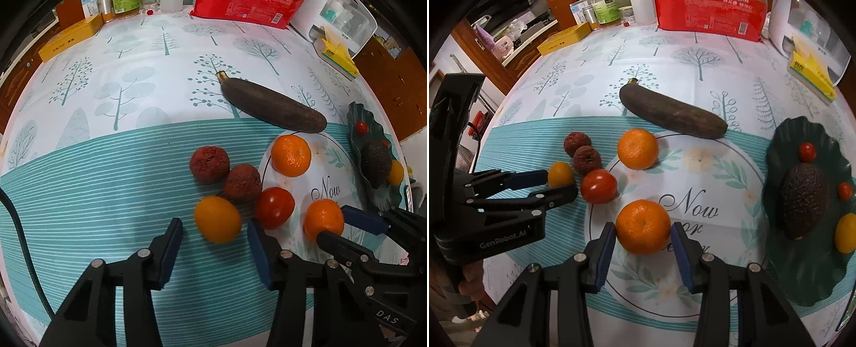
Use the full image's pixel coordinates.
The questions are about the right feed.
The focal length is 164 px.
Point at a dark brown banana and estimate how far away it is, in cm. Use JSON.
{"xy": [673, 114], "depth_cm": 14.8}
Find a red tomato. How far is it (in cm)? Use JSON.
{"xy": [599, 186], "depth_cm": 14.2}
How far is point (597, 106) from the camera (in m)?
0.207
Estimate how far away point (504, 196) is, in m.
0.193
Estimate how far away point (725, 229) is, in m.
0.135
